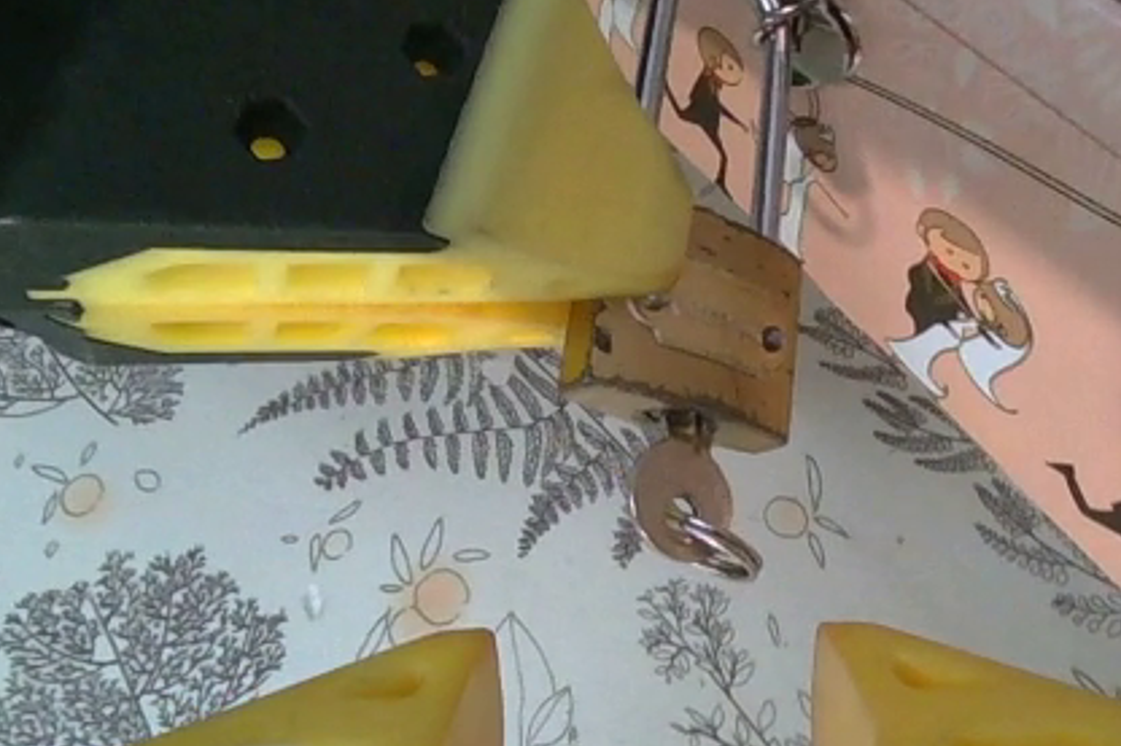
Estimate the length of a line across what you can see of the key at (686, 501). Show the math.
Actual span ≈ 1.2 cm
Edge pixels: (634, 520), (728, 487)
Apparent span = √((728 − 634)² + (520 − 487)²) = 100 px
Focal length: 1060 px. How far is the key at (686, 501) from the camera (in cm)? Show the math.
Depth = focal length × actual span ÷ apparent span = 1060 × 1.2 ÷ 100 = 12.7 cm
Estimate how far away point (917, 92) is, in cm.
14.7
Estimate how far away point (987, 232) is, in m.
0.149
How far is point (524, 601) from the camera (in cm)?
19.6
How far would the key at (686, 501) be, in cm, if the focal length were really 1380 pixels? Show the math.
Depth = focal length × actual span ÷ apparent span = 1380 × 1.2 ÷ 100 = 16.6 cm
